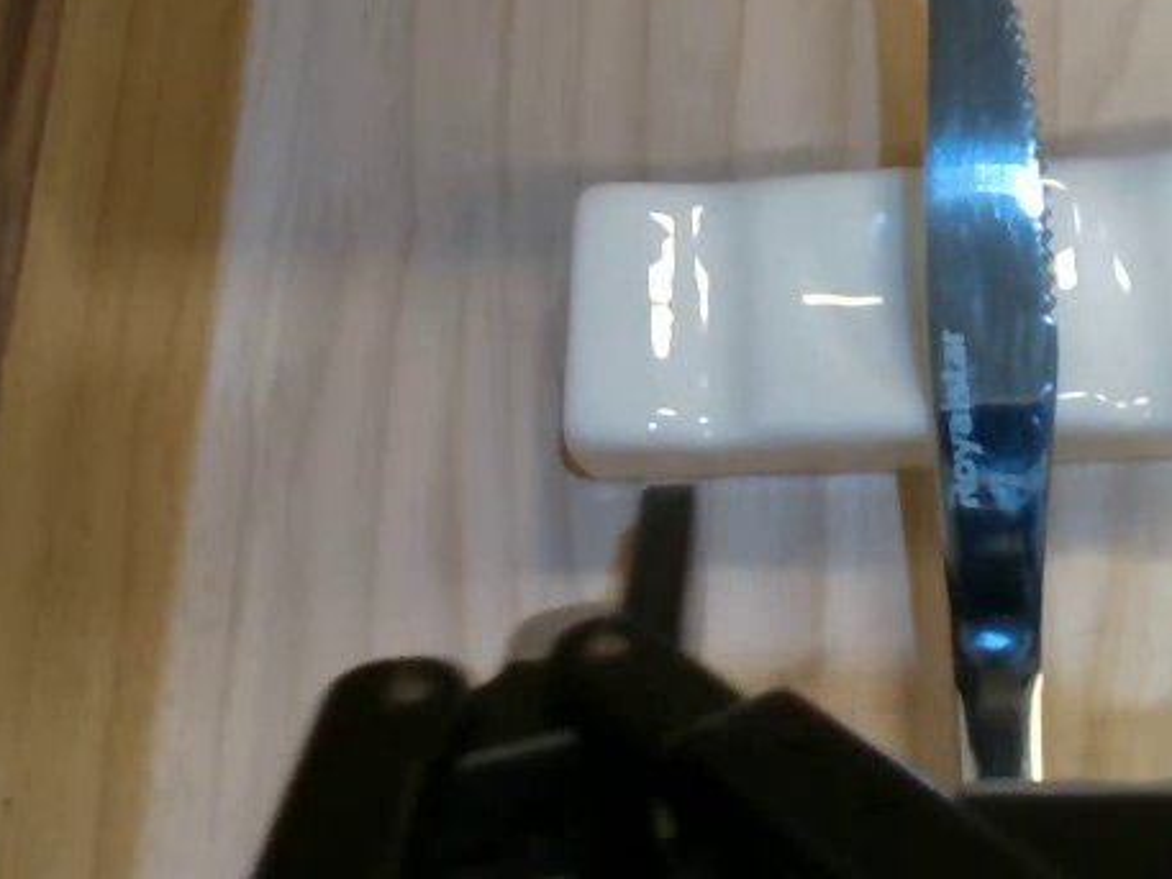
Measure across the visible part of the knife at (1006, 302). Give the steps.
Physical span ~ 1.7 cm
Opposite edges: (926, 308), (1052, 300)
Span in pixels = sqrt((1052 - 926)**2 + (308 - 300)**2) = 126 px
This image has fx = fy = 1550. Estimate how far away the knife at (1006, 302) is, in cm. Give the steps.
Depth = focal length * physical span / span in pixels = 1550 * 1.7 / 126 = 20.9 cm
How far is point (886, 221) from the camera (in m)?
0.23
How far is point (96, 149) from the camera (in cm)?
26.2
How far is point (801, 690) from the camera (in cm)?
23.1
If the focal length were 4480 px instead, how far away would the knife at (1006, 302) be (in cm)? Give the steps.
Depth = focal length * physical span / span in pixels = 4480 * 1.7 / 126 = 60.4 cm
